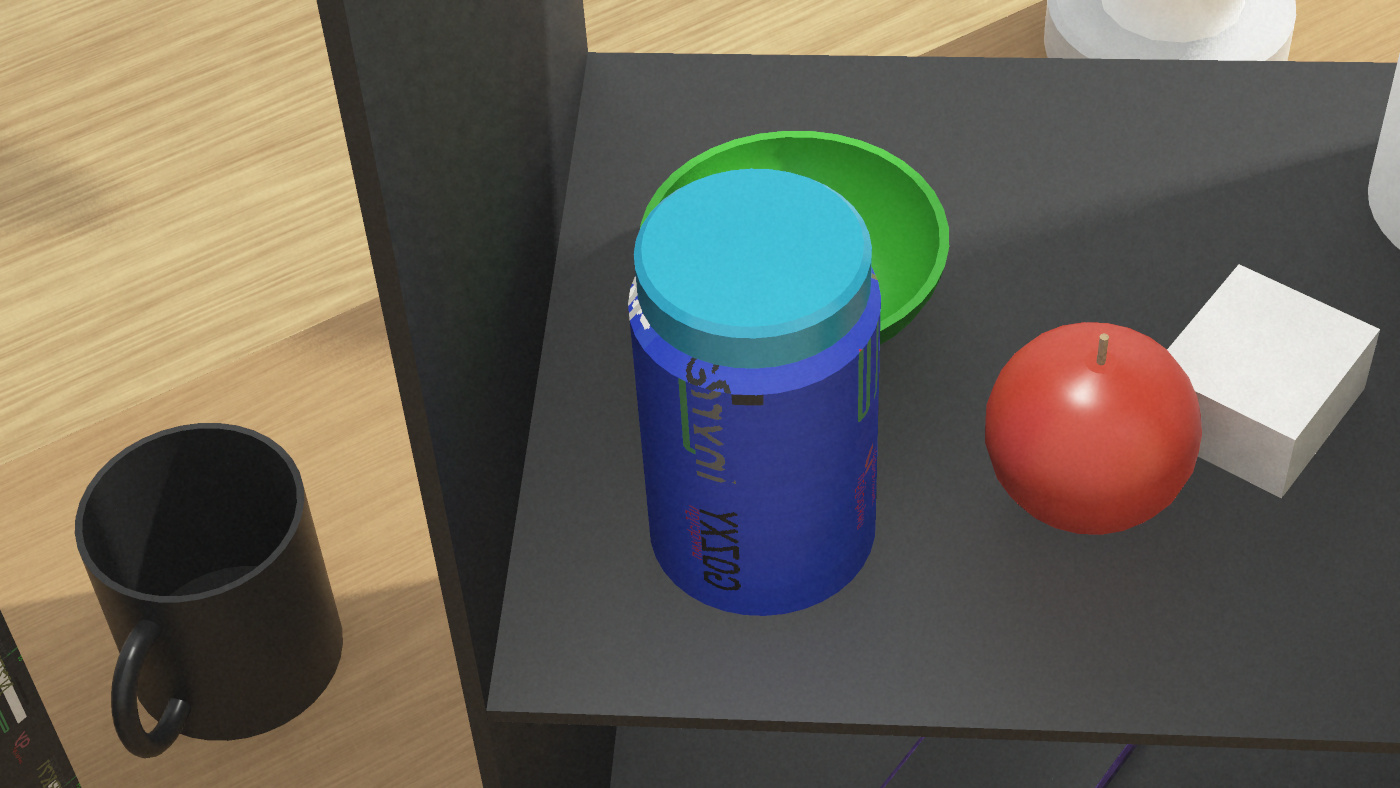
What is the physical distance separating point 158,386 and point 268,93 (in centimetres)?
37.6

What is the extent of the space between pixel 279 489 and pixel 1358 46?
627 millimetres

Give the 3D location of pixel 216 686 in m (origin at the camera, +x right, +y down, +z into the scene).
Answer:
(-0.196, 0.119, 0.940)

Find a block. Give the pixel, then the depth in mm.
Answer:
[1271, 376], 667 mm

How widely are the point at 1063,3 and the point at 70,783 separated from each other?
63.9 cm

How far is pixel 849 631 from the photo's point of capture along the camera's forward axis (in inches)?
25.46

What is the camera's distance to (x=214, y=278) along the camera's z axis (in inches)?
80.84

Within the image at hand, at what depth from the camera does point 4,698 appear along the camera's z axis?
0.850m

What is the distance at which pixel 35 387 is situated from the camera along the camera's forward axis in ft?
6.482

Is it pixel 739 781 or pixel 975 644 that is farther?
pixel 739 781

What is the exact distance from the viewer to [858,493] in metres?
0.625

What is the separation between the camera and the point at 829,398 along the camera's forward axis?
584 millimetres

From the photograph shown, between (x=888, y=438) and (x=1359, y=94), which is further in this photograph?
(x=1359, y=94)

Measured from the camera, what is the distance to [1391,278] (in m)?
0.727

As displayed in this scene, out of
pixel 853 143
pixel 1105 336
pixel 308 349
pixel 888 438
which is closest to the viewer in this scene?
pixel 1105 336

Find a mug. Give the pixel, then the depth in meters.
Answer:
[196, 542], 1.006 meters

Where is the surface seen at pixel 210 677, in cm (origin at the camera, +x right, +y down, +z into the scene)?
(-19.8, 11.5, 93.5)

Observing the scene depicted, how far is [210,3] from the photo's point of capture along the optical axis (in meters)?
2.309

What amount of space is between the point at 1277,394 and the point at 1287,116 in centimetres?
15.2
